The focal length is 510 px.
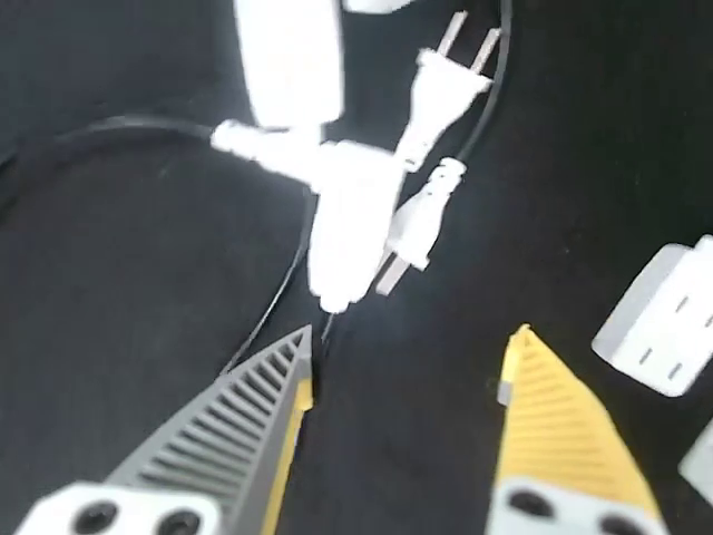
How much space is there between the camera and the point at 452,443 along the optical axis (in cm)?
20.5

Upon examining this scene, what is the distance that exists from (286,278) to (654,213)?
5.18 inches

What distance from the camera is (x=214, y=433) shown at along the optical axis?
9.0 centimetres

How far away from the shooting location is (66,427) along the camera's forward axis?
0.211m

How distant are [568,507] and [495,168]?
12.5 centimetres

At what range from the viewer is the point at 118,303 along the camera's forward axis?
0.639ft

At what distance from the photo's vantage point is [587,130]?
171 millimetres

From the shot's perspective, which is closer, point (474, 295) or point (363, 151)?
point (363, 151)

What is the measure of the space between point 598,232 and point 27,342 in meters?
0.220

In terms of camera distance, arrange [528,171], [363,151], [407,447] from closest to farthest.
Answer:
[363,151]
[528,171]
[407,447]

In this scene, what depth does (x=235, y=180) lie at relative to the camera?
0.590ft

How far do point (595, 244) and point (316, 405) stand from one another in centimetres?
12.1

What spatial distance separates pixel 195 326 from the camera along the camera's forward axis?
0.642 feet

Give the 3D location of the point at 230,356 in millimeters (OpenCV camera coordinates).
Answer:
(-45, 37, 199)

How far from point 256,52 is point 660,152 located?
0.136 metres

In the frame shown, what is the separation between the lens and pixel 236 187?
181mm

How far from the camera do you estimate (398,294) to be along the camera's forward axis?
0.189m

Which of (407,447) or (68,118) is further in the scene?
(407,447)

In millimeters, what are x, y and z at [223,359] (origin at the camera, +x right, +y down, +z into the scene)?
(-47, 38, 199)

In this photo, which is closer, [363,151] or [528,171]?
[363,151]

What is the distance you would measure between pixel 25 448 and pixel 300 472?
11.8 centimetres

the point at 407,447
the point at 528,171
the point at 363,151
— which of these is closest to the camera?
the point at 363,151

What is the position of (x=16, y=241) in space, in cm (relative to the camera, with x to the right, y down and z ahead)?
(-12.2, -0.7, 18.9)
